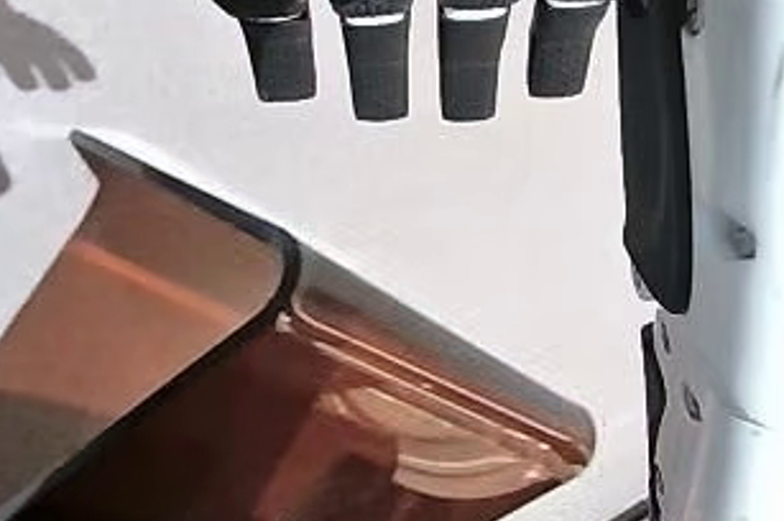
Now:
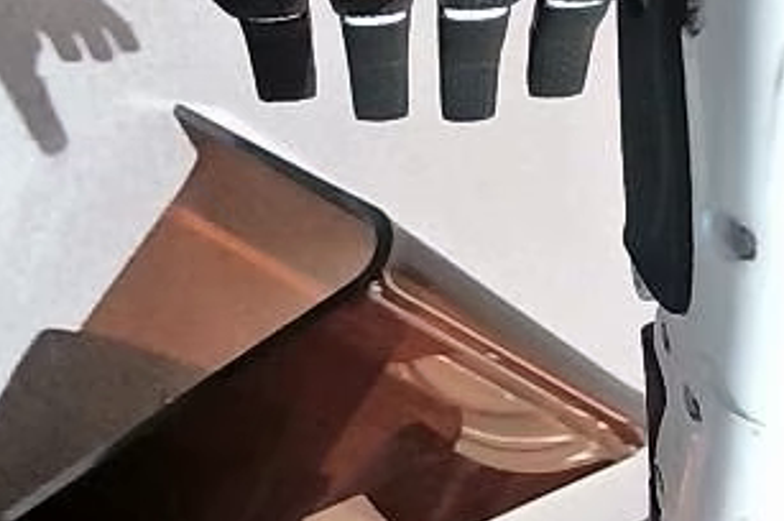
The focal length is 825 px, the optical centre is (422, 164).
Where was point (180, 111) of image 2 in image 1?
[76, 137]
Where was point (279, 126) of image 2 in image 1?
[187, 148]
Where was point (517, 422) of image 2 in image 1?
[458, 447]
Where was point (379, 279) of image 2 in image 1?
[288, 311]
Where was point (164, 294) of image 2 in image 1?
[66, 338]
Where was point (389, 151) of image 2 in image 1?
[308, 170]
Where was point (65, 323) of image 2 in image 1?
out of view
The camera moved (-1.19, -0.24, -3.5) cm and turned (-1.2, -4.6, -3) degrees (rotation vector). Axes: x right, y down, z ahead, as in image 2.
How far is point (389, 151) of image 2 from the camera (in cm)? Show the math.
In image 1: (308, 170)
Lens distortion: small
Without the rotation = (308, 170) rotated by (1.2, 4.6, 3) degrees = (375, 149)
Disparity in x = 375 - 389 = -14 px
Pixels from centre = 375 - 422 = -47 px
Depth = (focal length * move right - pixels from centre * move ahead) / disparity = (825 * (-1.19) - (-47) * (-3.5)) / (-14) = (-981.75 - 164.5) / (-14) = -1146.25 / (-14) = 81.9 cm
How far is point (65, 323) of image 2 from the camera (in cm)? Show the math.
In image 1: out of view, so can't triangulate
Depth by eye ≈ 62.9 cm
